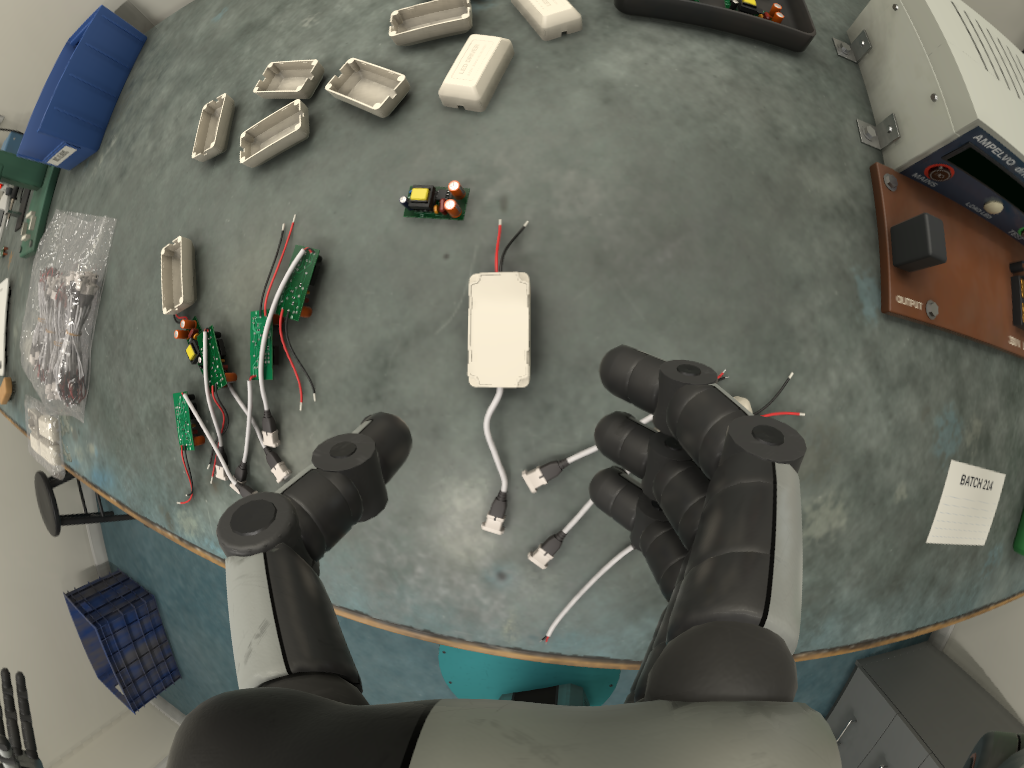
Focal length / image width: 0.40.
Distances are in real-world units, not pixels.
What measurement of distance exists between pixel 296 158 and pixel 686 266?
0.310 m

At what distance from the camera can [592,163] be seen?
0.243 m

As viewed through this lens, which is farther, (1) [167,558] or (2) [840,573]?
(1) [167,558]

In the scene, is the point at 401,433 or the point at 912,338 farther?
the point at 912,338

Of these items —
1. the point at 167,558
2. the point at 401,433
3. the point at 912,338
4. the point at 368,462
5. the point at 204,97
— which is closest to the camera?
the point at 368,462

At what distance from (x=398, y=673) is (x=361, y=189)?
4.738ft

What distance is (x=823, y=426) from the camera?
9.00 inches

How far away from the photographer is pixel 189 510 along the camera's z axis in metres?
0.309

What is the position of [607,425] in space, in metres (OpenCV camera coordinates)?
(0.030, 0.013, 0.127)

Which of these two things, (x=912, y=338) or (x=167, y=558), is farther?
(x=167, y=558)

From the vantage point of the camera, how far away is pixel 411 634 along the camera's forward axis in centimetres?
27.9

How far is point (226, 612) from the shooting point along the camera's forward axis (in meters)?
1.239

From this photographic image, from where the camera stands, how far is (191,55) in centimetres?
29.5

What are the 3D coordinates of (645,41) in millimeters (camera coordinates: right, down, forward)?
(103, -264, 230)

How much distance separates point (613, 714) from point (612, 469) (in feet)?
0.371

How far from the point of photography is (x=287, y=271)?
0.254 meters

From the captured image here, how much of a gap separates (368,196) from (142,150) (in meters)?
0.392

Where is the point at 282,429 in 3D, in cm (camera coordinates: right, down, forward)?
(-17.7, 3.5, 28.4)

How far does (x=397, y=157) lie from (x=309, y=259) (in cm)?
9.7

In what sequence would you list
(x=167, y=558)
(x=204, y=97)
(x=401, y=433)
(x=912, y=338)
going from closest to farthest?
1. (x=401, y=433)
2. (x=912, y=338)
3. (x=204, y=97)
4. (x=167, y=558)

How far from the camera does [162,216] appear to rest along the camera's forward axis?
30.1cm

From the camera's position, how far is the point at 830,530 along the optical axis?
0.230 metres

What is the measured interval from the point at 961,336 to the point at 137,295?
794mm
